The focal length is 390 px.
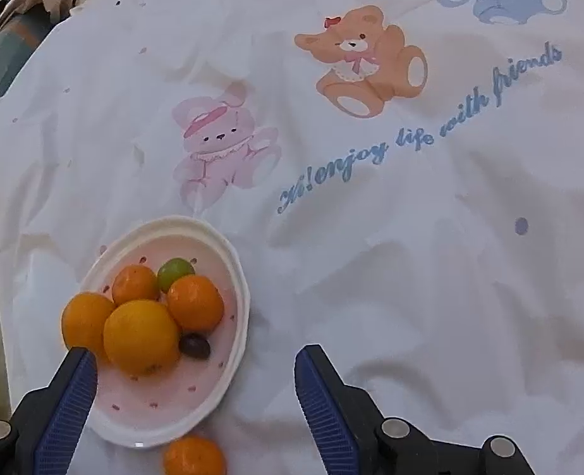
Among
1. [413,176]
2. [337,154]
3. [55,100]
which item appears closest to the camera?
[413,176]

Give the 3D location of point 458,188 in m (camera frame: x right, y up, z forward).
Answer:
(0.113, 0.033, 0.244)

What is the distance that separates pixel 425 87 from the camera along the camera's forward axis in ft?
0.92

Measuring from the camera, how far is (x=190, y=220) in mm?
317

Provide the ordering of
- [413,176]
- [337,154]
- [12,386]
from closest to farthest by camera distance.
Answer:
[413,176] < [337,154] < [12,386]

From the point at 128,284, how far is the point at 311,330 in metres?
0.16

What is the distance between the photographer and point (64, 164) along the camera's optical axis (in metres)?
0.46

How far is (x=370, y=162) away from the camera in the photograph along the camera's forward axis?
0.871 feet

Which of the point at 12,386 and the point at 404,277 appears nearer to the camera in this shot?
the point at 404,277

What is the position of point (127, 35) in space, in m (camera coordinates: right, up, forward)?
(-0.243, 0.328, 0.522)

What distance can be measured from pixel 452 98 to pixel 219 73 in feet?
0.83

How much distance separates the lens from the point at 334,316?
0.808 ft

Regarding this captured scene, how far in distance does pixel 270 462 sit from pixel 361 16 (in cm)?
38.4

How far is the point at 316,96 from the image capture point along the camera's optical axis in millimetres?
316

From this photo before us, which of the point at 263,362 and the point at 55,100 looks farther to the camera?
the point at 55,100

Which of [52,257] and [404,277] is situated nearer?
[404,277]

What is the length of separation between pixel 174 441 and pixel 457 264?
0.22 metres

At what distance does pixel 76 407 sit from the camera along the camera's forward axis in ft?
0.28

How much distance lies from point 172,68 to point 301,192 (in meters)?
0.28

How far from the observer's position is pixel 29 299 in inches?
14.73

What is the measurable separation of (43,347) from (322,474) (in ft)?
1.01

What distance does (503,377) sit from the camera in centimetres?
18.8

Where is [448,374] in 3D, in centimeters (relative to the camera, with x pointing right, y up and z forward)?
(9.2, -7.3, 19.9)
